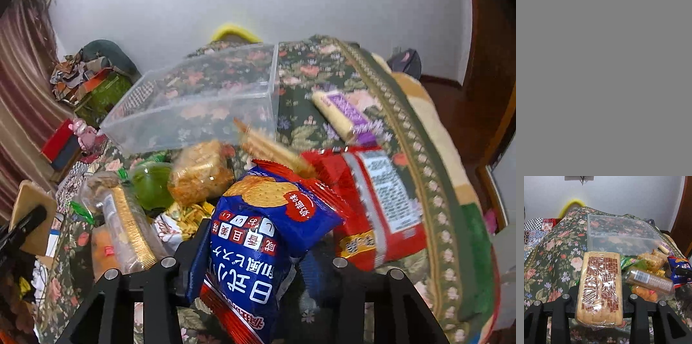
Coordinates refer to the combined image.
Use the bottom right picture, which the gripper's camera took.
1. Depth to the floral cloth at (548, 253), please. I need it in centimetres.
31.5 centimetres
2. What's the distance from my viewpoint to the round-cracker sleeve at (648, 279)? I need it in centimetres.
19.1 centimetres
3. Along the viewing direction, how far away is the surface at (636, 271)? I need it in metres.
0.202 metres
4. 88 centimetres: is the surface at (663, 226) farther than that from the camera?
Yes
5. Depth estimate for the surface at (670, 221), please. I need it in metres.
1.862 metres
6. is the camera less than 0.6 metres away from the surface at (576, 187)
No
